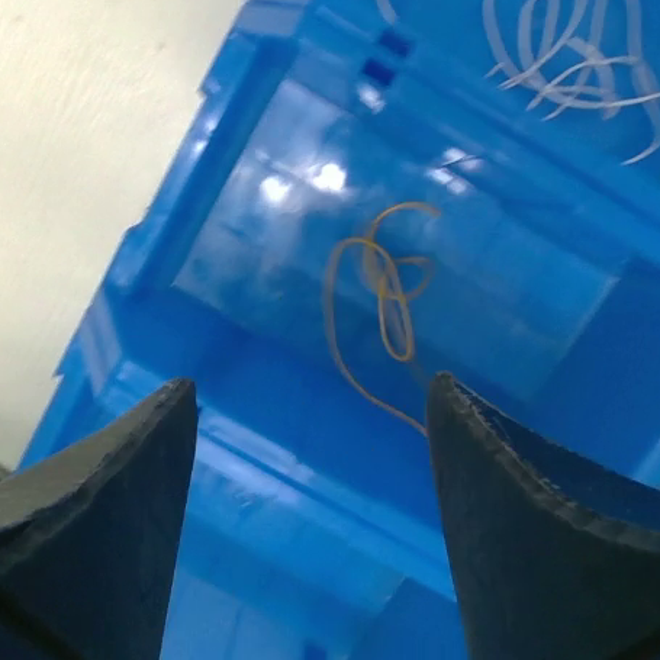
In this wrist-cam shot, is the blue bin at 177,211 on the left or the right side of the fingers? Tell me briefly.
My answer: left.

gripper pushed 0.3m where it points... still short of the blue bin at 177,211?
no

